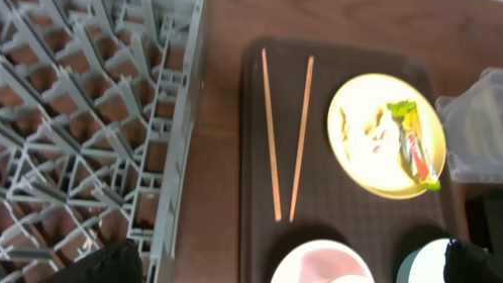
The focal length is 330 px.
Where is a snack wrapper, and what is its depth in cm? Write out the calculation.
Position in the image: (403, 110)
Edge pixels: (400, 102), (426, 188)
Size in the image = sqrt((426 - 400)^2 + (188 - 102)^2) = 90 px
Physical size ≈ 13.0 cm
Depth = focal length * physical size / size in the image = 330 * 13.0 / 90 = 47.7 cm
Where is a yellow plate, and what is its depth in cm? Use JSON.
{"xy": [374, 89], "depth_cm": 49.7}
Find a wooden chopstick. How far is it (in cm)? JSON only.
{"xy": [311, 60], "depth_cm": 49.2}
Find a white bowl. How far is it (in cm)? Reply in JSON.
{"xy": [322, 261], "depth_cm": 36.0}
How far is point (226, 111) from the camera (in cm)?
43.2
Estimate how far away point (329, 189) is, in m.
0.430
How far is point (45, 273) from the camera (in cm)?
31.9
